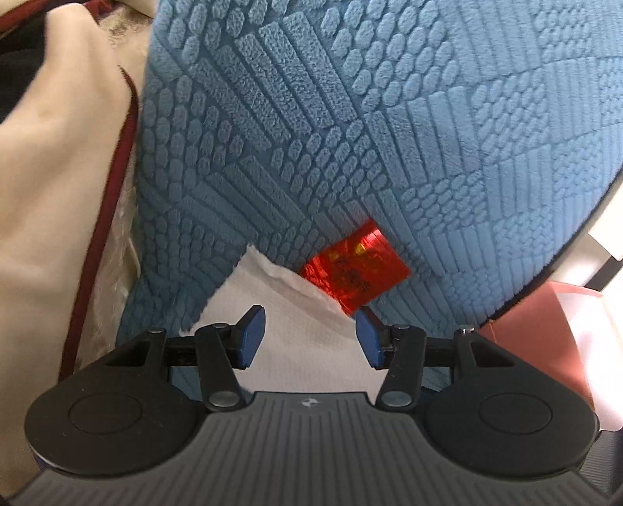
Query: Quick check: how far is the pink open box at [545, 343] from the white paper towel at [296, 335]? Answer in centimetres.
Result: Approx. 24.8 centimetres
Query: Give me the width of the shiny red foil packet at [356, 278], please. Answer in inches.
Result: Approx. 2.5 inches
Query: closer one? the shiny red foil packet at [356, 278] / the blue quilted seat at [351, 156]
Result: The blue quilted seat
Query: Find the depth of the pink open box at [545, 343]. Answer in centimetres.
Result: Approx. 21.2 centimetres
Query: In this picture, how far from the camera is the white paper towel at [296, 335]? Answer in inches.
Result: Approx. 8.9 inches
